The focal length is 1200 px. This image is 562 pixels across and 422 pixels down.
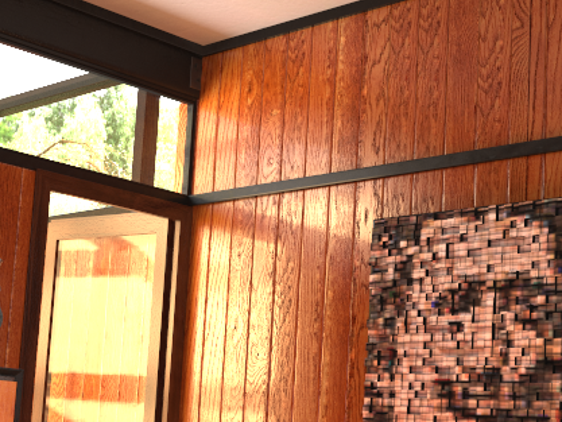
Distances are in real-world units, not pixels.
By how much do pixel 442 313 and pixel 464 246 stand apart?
0.22m

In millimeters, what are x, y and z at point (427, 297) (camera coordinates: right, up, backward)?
(456, -270, -3764)

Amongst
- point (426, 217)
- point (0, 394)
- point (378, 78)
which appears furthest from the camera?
point (378, 78)

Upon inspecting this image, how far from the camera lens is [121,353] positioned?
4678 millimetres

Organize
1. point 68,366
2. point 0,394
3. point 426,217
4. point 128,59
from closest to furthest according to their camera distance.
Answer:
point 0,394
point 426,217
point 128,59
point 68,366

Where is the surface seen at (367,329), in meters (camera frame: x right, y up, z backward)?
(0.28, -0.39, -3.97)

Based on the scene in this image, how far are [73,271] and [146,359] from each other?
0.56 metres

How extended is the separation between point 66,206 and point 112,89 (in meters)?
11.5

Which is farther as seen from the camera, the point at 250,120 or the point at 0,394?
the point at 250,120

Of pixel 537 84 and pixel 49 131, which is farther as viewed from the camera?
pixel 49 131

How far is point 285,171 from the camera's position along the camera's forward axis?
437cm

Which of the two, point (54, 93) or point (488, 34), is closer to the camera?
point (488, 34)

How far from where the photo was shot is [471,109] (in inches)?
152

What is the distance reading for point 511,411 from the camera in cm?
349

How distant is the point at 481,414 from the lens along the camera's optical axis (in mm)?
3541

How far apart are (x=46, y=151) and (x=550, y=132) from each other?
1731 millimetres

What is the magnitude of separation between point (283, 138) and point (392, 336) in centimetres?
95

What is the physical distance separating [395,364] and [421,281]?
0.28 meters

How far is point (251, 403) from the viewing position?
4.27 m

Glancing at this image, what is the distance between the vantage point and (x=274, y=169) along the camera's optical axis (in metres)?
4.41

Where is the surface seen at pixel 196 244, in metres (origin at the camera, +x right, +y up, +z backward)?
(-0.33, -0.13, -4.62)

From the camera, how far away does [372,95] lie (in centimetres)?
415

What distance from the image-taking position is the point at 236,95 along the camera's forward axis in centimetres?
462
